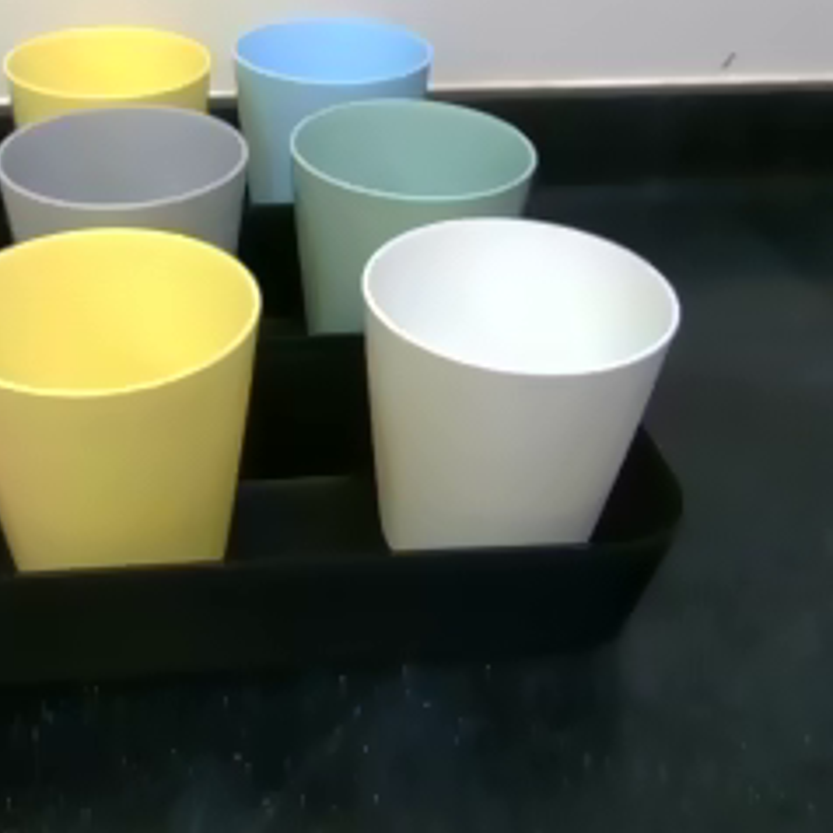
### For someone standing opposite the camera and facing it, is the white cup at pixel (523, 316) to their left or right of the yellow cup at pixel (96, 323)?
left

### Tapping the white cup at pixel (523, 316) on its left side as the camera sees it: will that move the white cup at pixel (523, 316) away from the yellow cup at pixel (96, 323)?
yes

